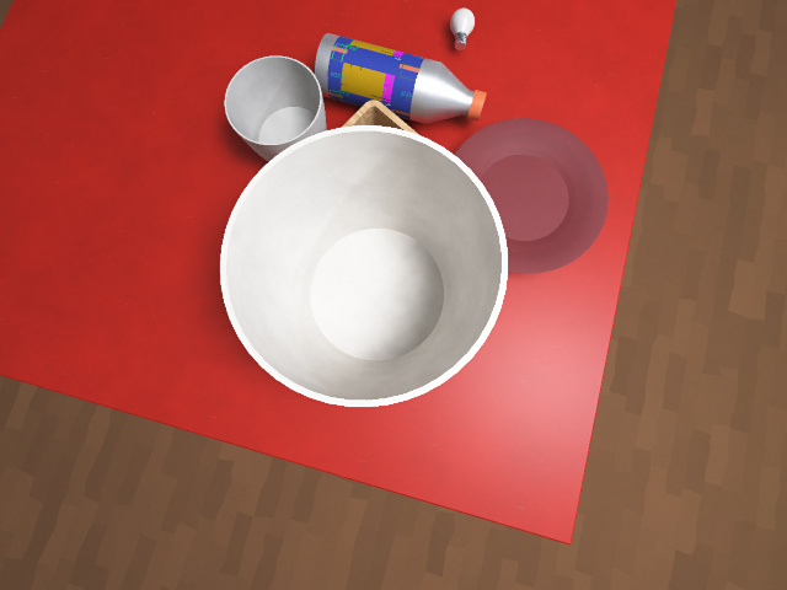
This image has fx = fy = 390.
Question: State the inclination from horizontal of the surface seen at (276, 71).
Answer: 85°

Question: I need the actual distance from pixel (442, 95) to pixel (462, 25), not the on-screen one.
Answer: 11.9 cm

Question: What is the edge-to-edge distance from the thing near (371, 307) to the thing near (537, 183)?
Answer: 2.6 cm

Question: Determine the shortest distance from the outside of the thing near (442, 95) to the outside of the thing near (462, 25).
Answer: 5.0 cm

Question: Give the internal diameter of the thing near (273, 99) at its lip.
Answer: 9.7 cm

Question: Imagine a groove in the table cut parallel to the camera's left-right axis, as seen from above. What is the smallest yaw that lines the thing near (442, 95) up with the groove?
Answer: 17°

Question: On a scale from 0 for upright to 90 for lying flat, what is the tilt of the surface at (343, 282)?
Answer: 90°

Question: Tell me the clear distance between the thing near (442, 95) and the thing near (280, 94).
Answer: 0.7 cm

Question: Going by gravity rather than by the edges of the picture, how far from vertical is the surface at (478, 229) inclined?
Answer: 5°

